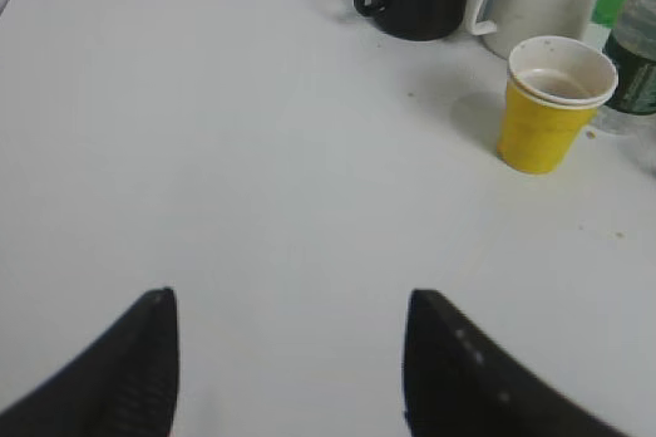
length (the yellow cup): 0.098 meters
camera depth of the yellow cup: 0.470 meters
